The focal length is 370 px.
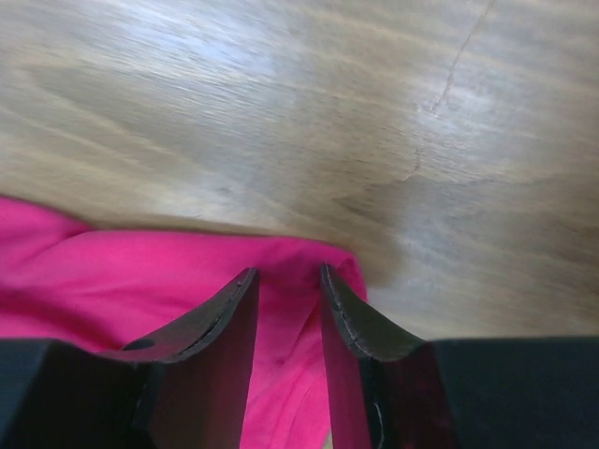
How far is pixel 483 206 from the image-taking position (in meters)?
0.14

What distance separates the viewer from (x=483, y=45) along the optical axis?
117 millimetres

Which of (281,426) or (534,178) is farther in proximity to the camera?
(281,426)

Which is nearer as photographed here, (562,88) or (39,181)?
(562,88)

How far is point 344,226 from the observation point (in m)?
0.15

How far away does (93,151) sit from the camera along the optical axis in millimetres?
154

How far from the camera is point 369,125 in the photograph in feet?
0.43

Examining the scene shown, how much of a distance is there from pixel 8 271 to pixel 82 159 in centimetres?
7.1

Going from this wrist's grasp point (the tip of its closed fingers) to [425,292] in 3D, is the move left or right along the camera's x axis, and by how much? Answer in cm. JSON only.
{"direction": "right", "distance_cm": 5.7}

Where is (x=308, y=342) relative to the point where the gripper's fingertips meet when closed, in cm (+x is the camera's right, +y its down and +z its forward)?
(0.9, 3.5, 2.3)

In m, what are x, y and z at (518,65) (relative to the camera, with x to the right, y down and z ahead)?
(0.069, -0.052, 0.117)

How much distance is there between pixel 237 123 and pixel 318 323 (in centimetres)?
9.3

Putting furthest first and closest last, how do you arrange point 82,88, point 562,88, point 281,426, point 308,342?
point 281,426, point 308,342, point 82,88, point 562,88

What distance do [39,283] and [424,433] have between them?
0.20 metres

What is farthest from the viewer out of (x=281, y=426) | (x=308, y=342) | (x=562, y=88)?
(x=281, y=426)

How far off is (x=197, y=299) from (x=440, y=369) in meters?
0.15

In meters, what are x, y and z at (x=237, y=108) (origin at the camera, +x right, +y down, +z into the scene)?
(-0.024, -0.044, 0.138)

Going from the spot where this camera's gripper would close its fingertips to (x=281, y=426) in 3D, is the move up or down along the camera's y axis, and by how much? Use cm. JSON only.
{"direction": "down", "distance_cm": 8.5}

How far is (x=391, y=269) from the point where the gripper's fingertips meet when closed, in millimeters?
42

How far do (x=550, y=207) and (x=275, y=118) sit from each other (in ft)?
0.34

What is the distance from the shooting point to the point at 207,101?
13.8cm

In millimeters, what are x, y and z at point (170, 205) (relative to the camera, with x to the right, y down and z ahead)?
(-56, -9, 158)

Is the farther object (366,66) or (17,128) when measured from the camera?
(17,128)

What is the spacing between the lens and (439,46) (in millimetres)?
119

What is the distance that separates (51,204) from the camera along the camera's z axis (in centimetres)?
16.8

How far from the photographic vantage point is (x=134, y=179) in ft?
0.51

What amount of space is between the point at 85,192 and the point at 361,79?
127 millimetres
